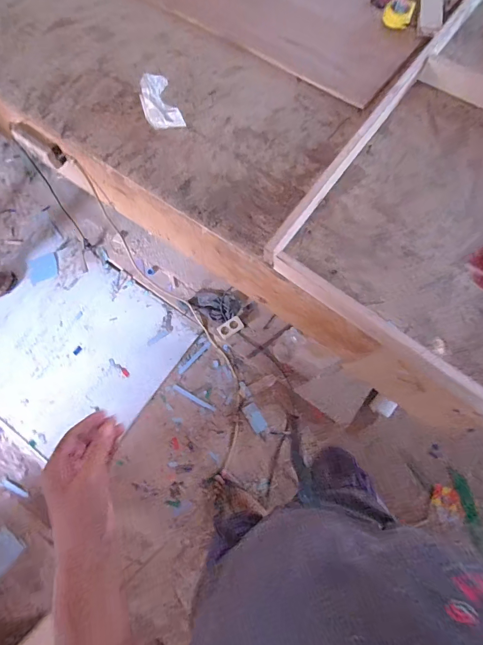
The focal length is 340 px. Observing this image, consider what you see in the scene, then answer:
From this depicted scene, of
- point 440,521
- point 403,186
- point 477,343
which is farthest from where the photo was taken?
point 440,521

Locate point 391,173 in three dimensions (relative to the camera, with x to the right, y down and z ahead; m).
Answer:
(0.319, -0.315, 0.737)

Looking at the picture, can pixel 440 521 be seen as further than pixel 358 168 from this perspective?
Yes

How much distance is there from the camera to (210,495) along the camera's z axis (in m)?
1.318

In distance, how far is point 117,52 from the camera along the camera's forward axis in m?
0.869

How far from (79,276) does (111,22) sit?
0.958 m

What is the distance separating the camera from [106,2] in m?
0.915

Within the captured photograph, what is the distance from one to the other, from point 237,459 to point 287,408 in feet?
0.937

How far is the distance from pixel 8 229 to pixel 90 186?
3.171 ft

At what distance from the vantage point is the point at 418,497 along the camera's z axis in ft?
4.203

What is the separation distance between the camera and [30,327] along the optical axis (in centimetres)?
145.3

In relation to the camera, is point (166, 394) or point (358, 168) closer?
point (358, 168)

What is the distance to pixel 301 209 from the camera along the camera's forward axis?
678mm

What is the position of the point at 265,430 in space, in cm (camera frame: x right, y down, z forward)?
(9.5, 43.7, 136.6)

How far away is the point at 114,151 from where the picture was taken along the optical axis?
771 millimetres

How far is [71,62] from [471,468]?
5.898 feet

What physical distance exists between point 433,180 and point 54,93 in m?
0.920

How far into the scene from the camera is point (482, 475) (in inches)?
48.87

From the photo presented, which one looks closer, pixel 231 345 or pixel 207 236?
pixel 207 236

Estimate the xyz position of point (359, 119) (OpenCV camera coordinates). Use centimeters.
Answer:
(26.6, -45.7, 78.1)

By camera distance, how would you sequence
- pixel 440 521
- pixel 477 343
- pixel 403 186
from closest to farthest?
pixel 477 343, pixel 403 186, pixel 440 521

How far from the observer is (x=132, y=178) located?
29.93 inches

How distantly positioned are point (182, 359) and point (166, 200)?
0.812 meters
